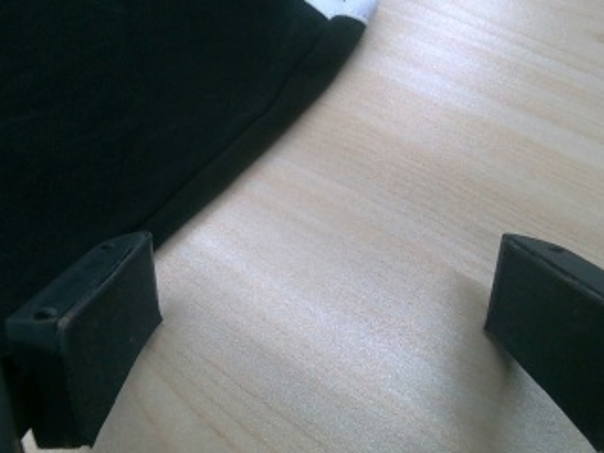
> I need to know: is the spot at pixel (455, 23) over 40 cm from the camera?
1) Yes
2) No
2
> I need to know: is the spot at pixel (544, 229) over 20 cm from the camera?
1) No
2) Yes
1
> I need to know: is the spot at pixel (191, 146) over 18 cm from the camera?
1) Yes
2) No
2
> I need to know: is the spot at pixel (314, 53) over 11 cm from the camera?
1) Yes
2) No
1
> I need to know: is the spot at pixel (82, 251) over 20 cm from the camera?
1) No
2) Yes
1
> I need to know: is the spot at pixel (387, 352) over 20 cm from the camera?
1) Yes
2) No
2
